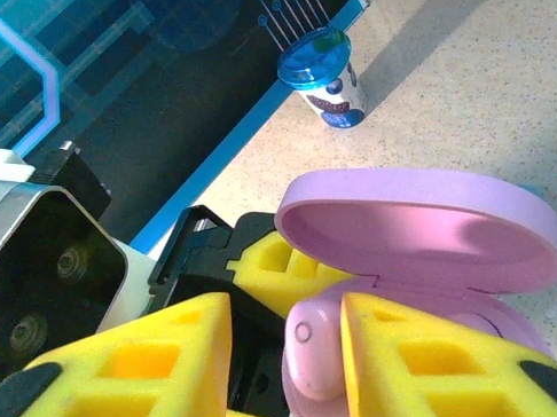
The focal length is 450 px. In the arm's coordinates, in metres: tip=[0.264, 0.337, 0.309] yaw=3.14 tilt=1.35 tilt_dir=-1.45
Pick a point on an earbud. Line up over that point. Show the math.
Earbud: pixel (314, 358)
Where the gripper would land: (312, 339)
Offset right in the picture: about -0.001 m
Offset up in the picture: about -0.003 m
Picture right, in the arm's axes = (cos(yaw), sin(yaw)) = (cos(3.14), sin(3.14)) = (-1.000, 0.002)
Picture up, in the arm's axes = (-sin(yaw), cos(yaw)) = (-0.002, -1.000)
Move = offset right * picture right + offset up * picture up = -0.001 * (-1.000, 0.002) + (-0.003) * (-0.002, -1.000) = (0.001, 0.003) m
New position = tip + move = (0.264, 0.337) + (0.001, 0.003) = (0.265, 0.340) m
Length of the move = sqrt(0.001^2 + 0.003^2) = 0.003 m
Lined up before the move (within 0.02 m)? 0.003 < 0.02, so yes
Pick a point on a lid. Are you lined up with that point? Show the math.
Lid: pixel (444, 228)
Where the gripper would land: (312, 339)
Offset right in the picture: about 0.035 m
Offset up in the picture: about 0.015 m
Picture right, in the arm's axes = (cos(yaw), sin(yaw)) = (cos(3.14), sin(3.14)) = (-1.000, 0.002)
Picture up, in the arm's axes = (-sin(yaw), cos(yaw)) = (-0.002, -1.000)
Move = offset right * picture right + offset up * picture up = 0.035 * (-1.000, 0.002) + 0.015 * (-0.002, -1.000) = (-0.035, -0.015) m
New position = tip + move = (0.264, 0.337) + (-0.035, -0.015) = (0.229, 0.322) m
Length of the move = sqrt((-0.035)^2 + (-0.015)^2) = 0.038 m
Lined up (within 0.02 m)? 0.038 >= 0.02, so no
